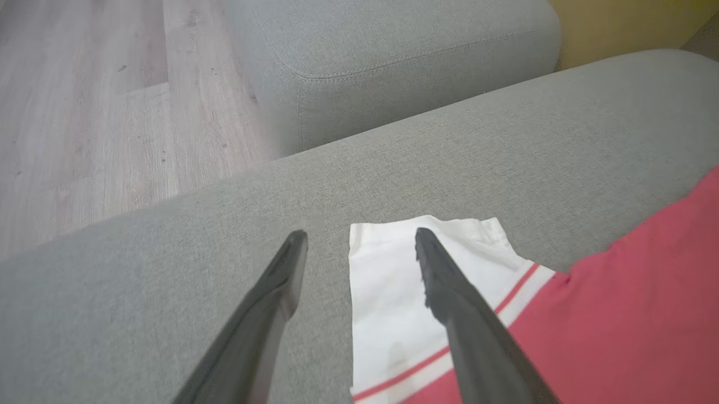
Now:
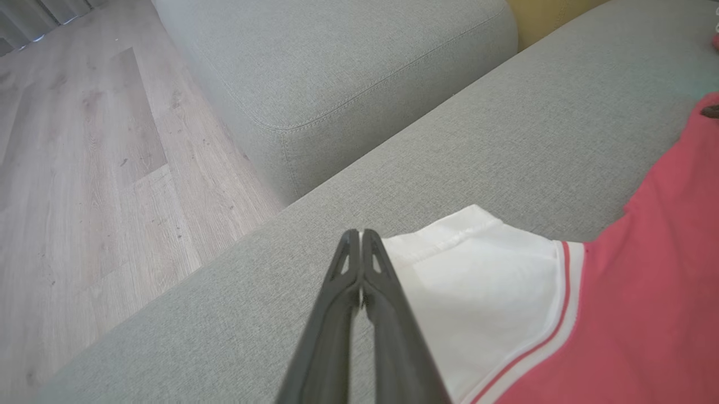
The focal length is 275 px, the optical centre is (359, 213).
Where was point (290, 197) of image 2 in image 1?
[290, 149]
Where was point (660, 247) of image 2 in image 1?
[643, 288]
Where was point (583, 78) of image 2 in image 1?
[614, 113]
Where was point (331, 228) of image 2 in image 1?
[331, 187]
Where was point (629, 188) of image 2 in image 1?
[628, 227]
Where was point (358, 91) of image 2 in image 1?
[390, 60]
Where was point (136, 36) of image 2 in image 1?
out of view
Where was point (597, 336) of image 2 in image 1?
[564, 354]
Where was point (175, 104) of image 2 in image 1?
[191, 23]
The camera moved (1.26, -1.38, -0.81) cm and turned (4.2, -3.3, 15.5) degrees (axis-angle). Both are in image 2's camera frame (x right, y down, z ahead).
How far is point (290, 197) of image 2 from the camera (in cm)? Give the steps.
Same point in image 1: (290, 149)
Lens distortion: small
Corrected for the turn = (290, 149) rotated by (-4.2, 3.3, -15.5) degrees = (296, 188)
Disparity in y = 188 - 197 = -9 px, too small to triangulate
Estimated depth ~ 47.1 cm
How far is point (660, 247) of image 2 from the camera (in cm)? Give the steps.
Same point in image 1: (643, 288)
Lens distortion: too large to triangulate
Estimated depth ~ 17.4 cm
